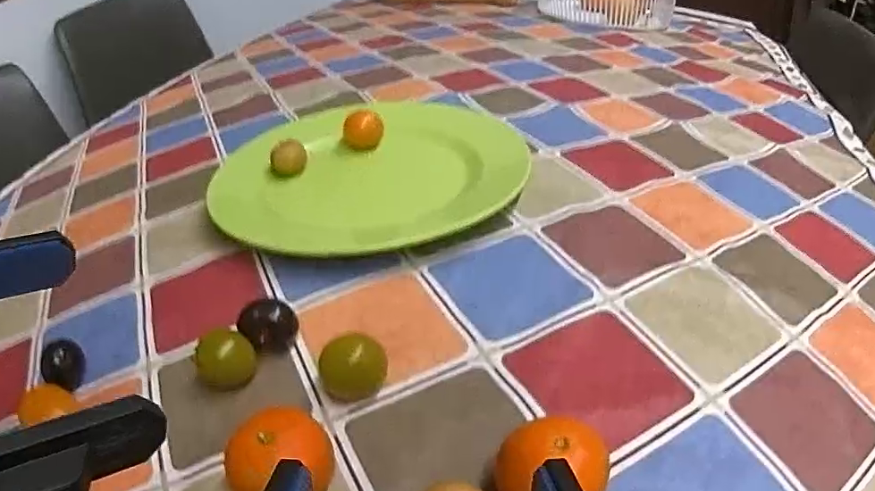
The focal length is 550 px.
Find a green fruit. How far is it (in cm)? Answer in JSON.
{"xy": [351, 362], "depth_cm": 22.4}
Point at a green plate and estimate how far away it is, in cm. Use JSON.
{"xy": [441, 169], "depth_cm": 37.6}
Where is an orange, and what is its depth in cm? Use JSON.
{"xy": [545, 439], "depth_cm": 17.7}
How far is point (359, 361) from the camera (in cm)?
22.5
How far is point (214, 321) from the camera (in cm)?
28.0
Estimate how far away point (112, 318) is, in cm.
29.0
